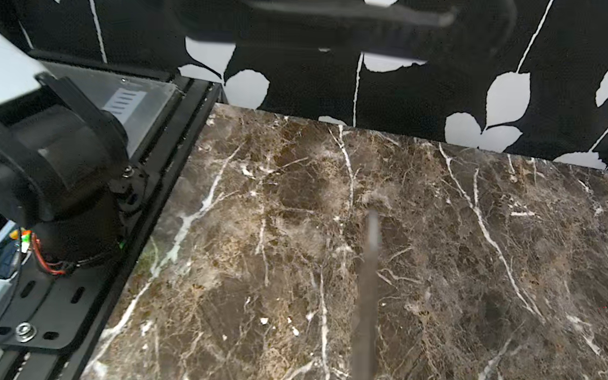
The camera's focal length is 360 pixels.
The range offset of the surface at x=413, y=326 beyond the surface at x=27, y=158 is 84 mm.
Seen from the camera, the surface at x=59, y=305 lies at a depth of 327 mm.
Checking the surface at x=38, y=339 against the surface at x=377, y=264, the farther from the camera turns out to be the surface at x=377, y=264.
The camera is separated from the surface at x=135, y=233 by 394 mm.
As the crow flies, the surface at x=413, y=326 to the surface at x=59, y=305 is 316 mm.
The distance from the camera to the surface at x=20, y=235 comes out to 368 mm.
The distance separating the surface at x=135, y=233 and the surface at x=20, y=235 is roughly 93 mm.
The estimated distance from the surface at x=27, y=158 to the surface at x=38, y=339 is 143 mm.
